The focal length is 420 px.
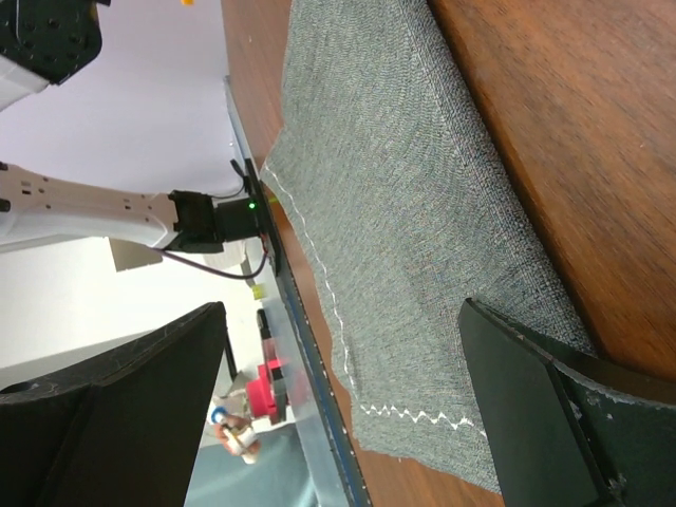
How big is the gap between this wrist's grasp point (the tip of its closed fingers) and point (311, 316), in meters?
0.349

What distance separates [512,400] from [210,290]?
109.27 inches

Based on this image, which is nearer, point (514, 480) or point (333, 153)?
point (514, 480)

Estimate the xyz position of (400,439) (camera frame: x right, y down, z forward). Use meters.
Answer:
(0.031, 0.101, 0.232)

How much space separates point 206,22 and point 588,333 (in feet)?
2.442

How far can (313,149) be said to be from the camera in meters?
0.278

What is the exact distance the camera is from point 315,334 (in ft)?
1.605

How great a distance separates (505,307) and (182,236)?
520mm

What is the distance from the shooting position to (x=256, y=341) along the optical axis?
277.9 centimetres

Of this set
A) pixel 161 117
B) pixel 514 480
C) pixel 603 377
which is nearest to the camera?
pixel 603 377

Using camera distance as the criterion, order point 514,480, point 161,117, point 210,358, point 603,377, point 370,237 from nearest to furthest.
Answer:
point 603,377, point 514,480, point 210,358, point 370,237, point 161,117

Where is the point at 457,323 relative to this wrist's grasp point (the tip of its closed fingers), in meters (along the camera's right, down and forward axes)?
(0.043, 0.006, 0.006)

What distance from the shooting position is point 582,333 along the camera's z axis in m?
0.103

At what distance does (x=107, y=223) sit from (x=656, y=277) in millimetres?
540

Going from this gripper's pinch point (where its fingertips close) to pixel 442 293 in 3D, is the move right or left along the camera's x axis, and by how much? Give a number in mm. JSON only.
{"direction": "right", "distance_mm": 39}

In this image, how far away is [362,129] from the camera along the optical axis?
19.7cm

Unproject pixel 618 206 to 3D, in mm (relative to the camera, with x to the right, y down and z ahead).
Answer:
(58, -11, 88)

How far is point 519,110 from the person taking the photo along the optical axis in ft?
0.355

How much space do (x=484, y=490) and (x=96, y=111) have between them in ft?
2.716

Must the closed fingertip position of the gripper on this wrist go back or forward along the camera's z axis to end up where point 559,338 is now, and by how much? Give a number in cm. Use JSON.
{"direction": "back", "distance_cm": 4.2}

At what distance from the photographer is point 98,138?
77.4cm

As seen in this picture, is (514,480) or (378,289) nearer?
(514,480)

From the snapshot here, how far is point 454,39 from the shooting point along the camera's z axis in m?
0.127

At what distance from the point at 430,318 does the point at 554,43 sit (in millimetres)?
112

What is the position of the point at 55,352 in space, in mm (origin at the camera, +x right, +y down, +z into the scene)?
(-1733, 549, 2444)

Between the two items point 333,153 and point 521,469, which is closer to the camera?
point 521,469

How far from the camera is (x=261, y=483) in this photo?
3.593ft
